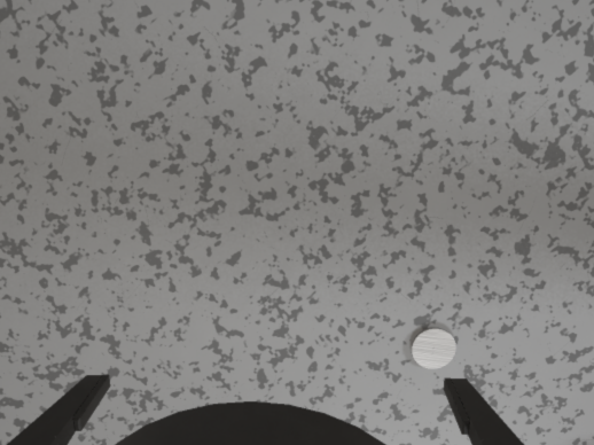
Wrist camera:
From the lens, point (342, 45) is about 25cm away.
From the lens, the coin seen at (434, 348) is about 28cm away.
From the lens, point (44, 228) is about 27cm away.
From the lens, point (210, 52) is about 25cm away.
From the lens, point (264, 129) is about 26cm away.
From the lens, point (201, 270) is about 28cm away.
